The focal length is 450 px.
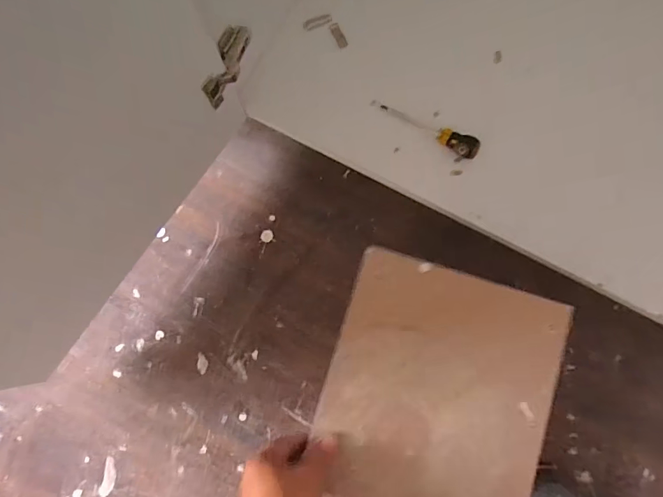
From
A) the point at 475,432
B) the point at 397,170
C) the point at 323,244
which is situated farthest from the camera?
the point at 323,244

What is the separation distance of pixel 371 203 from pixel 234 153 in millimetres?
253

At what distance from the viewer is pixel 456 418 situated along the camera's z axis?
1.488 feet

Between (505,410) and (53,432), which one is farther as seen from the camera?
(53,432)

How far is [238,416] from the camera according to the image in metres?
0.69

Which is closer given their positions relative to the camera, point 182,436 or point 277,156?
point 182,436

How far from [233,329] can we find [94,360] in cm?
22.8

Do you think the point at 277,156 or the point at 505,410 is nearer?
the point at 505,410

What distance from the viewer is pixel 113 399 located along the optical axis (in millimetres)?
702

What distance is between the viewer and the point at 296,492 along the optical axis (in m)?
0.38

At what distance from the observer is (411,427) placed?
0.46 m

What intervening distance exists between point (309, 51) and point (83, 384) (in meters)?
0.64

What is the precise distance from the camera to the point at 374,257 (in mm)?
483

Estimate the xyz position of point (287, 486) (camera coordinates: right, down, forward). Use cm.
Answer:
(-3.8, 20.3, 38.3)

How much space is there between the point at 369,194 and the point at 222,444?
0.46 metres

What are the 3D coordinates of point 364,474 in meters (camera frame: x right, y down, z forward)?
(0.033, 0.225, 0.448)

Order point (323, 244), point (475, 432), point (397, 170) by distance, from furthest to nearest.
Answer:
point (323, 244) → point (397, 170) → point (475, 432)

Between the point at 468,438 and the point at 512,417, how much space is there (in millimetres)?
48

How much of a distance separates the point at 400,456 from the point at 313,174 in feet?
1.54

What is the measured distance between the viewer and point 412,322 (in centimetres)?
47.4

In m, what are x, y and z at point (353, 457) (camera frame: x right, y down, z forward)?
(0.022, 0.209, 0.449)

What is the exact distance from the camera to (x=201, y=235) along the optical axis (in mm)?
752

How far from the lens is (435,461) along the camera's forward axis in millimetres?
449
